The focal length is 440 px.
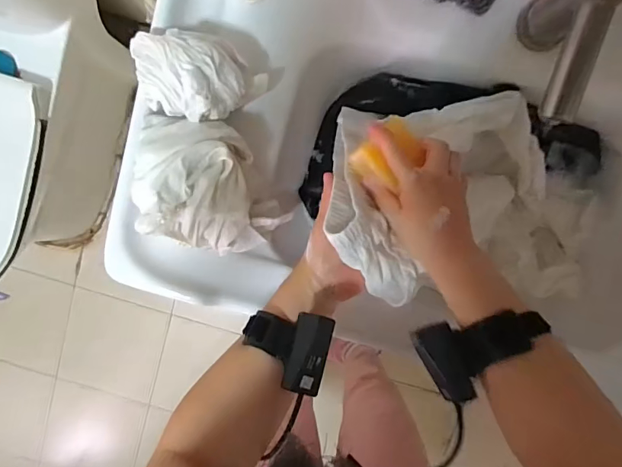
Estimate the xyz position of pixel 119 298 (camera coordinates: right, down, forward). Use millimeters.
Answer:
(-612, 208, 1351)

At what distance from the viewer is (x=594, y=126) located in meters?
0.597

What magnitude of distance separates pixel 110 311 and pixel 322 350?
46.03 inches

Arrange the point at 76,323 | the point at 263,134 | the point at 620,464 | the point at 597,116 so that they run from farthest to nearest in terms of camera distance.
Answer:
the point at 76,323
the point at 597,116
the point at 263,134
the point at 620,464

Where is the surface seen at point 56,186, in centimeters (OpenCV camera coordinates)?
(-68.1, -12.4, 114.2)

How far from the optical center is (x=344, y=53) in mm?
536

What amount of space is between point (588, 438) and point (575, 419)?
1.5cm

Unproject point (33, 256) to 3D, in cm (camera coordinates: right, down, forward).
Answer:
(-76.5, 6.3, 116.0)

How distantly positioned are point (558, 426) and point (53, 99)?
90.6 cm

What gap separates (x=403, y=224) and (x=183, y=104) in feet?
0.828

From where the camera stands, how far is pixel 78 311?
1.272 metres

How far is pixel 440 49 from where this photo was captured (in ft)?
1.717

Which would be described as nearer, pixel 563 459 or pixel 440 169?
pixel 563 459

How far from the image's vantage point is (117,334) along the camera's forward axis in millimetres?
1373

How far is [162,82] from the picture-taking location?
0.438m

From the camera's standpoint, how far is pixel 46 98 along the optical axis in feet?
2.598

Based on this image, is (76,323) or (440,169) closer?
(440,169)

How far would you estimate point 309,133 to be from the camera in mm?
578

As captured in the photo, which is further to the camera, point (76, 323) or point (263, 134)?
point (76, 323)

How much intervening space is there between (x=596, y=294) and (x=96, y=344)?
131.3 cm

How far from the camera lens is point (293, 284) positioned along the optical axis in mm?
438

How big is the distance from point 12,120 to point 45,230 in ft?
0.952

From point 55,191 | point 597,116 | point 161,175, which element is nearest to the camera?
point 161,175
